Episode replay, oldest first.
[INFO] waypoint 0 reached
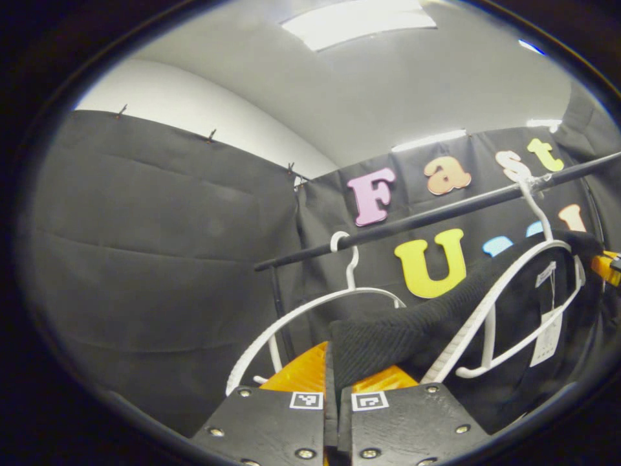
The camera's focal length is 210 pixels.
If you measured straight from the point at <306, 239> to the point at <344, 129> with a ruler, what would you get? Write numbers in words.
One hundred seventy-three centimetres.
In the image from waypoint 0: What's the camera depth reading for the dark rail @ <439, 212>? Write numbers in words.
Twenty-five centimetres.
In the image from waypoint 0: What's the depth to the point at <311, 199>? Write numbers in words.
One hundred thirty-seven centimetres.
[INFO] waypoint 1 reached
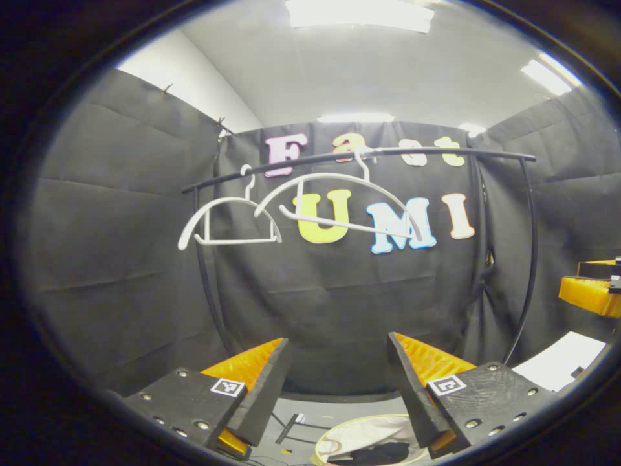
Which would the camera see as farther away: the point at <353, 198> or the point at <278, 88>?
The point at <278, 88>.
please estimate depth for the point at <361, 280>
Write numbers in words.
Ninety-one centimetres.
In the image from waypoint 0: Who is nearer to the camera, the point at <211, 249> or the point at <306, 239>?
The point at <211, 249>.
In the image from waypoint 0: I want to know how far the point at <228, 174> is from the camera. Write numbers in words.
One hundred six centimetres.
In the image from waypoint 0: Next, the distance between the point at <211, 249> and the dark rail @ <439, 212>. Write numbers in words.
Eighty-five centimetres.
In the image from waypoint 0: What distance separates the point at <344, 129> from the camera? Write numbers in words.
Two hundred thirteen centimetres.
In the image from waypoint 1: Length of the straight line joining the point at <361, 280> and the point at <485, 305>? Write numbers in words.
Seventy-two centimetres.
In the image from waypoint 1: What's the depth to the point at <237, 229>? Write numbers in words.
One hundred nine centimetres.
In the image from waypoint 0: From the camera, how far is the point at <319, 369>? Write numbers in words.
Nine centimetres.
